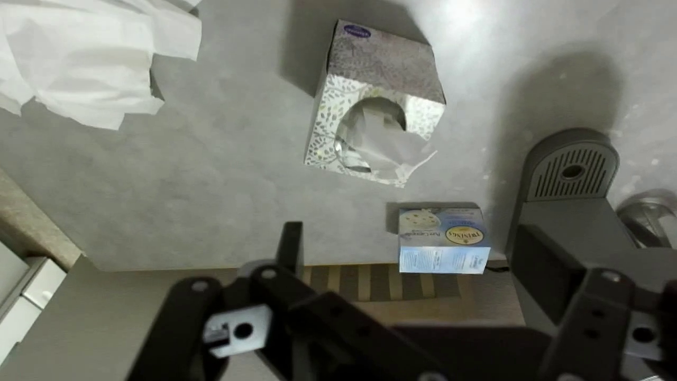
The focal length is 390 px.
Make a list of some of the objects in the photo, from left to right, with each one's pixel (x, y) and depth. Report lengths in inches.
1. crumpled white tissue: [89, 62]; 16.7 in
2. tissue box: [363, 62]; 14.4 in
3. crumpled white tissue: [375, 140]; 13.1 in
4. tissue box: [439, 240]; 22.3 in

